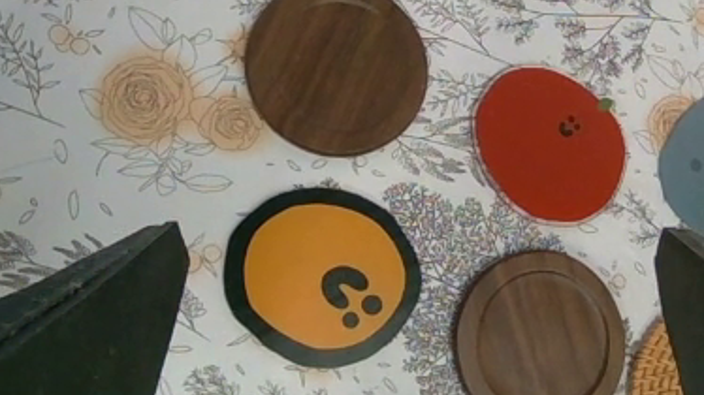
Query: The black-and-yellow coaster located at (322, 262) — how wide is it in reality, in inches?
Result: 3 inches.
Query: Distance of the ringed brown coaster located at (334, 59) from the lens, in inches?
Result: 16 inches.
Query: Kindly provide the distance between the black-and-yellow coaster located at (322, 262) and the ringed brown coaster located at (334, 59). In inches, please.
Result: 4 inches.
